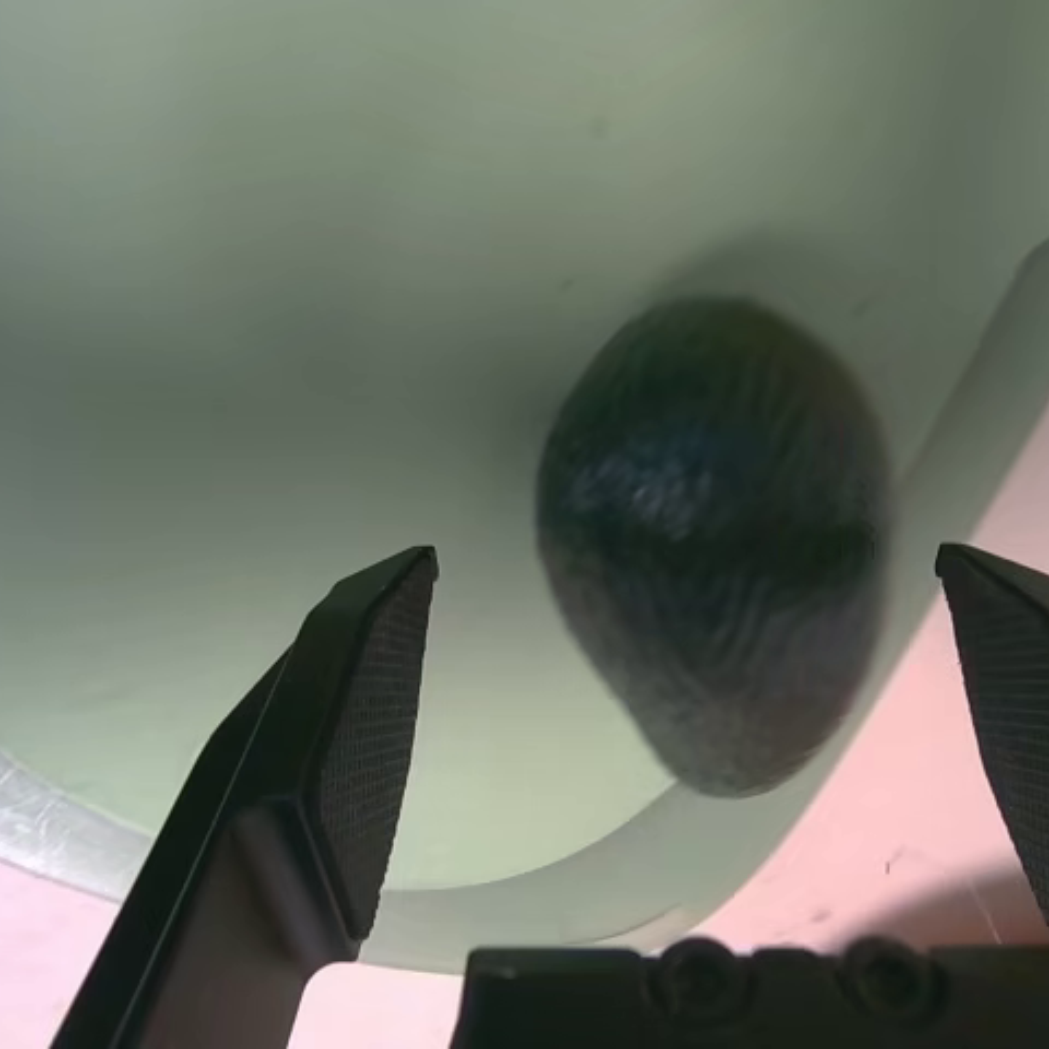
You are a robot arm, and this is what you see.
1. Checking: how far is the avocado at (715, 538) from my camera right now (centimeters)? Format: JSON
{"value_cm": 12.6}
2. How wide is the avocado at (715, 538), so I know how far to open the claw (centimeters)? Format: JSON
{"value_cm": 6.3}
